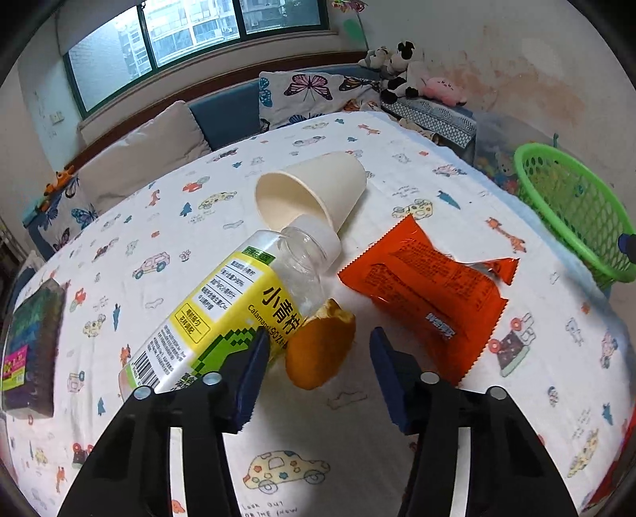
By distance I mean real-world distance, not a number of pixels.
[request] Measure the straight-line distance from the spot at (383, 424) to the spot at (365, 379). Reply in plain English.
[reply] roughly 3.0 centimetres
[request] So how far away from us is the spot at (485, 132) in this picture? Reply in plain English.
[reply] Its depth is about 57.3 centimetres.
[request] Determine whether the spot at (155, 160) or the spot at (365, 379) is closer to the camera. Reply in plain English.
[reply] Going with the spot at (365, 379).
